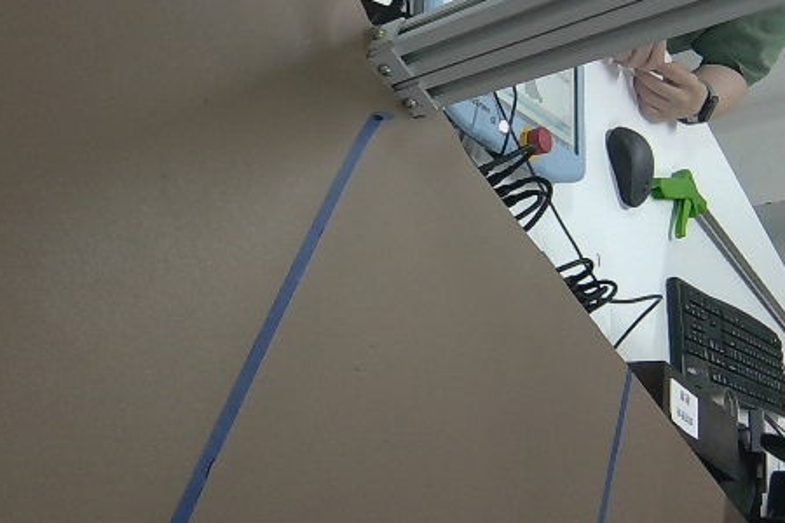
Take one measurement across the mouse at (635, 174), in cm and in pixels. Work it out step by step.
True size ≈ 10.3 cm
Edges: (623, 127), (642, 201)
Size in the image = √((642 - 623)² + (201 - 127)²) = 76 px
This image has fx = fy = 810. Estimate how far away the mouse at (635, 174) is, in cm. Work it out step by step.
Distance = focal length · true size / size in the image = 810 · 10.3 / 76 = 109.8 cm
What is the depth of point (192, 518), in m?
0.401
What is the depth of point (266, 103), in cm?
48.9
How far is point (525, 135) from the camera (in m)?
0.844
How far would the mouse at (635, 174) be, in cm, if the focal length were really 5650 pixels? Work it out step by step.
Distance = focal length · true size / size in the image = 5650 · 10.3 / 76 = 765.7 cm
